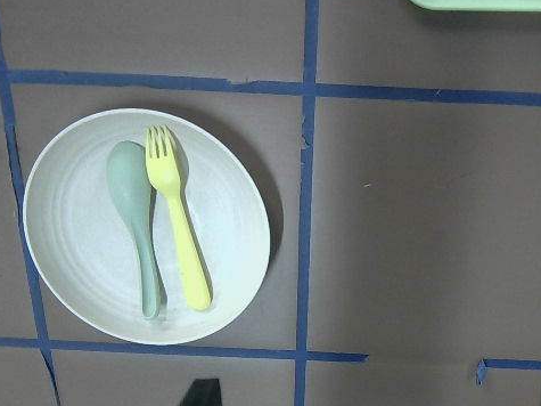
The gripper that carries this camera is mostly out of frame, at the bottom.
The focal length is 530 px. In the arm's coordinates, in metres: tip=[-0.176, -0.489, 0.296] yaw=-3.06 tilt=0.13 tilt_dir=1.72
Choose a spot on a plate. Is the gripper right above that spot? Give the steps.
Plate: pixel (71, 238)
Where the gripper would land: (360, 187)
Offset right in the picture ≈ -0.243 m
Offset up in the picture ≈ -0.035 m
Picture right, in the arm's axes = (cos(yaw), sin(yaw)) = (cos(-3.06), sin(-3.06)) = (-0.997, -0.082)
Picture up, in the arm's axes = (-sin(yaw), cos(yaw)) = (0.082, -0.997)
Move = offset right * picture right + offset up * picture up = -0.243 * (-0.997, -0.082) + (-0.035) * (0.082, -0.997) = (0.239, 0.055) m
Goal = tip + move = (-0.176, -0.489) + (0.239, 0.055) = (0.063, -0.434) m
Length of the move = sqrt(0.239^2 + 0.055^2) = 0.245 m
Lined up (within 0.02 m)? 0.245 >= 0.02, so no
